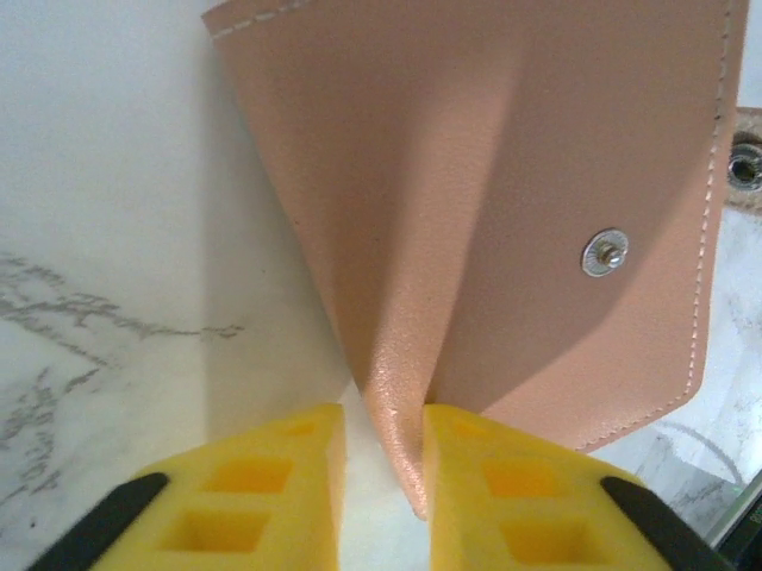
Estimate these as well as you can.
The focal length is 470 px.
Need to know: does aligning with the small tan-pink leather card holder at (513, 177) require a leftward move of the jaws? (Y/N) N.
